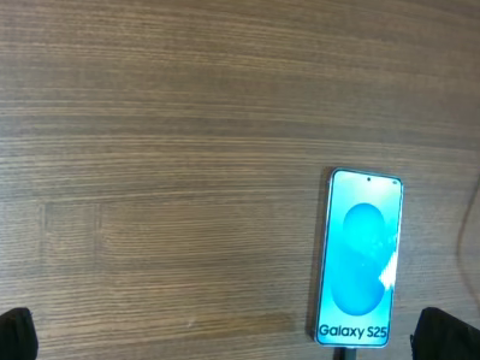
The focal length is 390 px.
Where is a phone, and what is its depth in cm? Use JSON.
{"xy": [362, 225], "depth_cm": 33.0}
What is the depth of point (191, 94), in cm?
30.3
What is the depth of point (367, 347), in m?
0.327
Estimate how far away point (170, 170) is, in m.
0.297
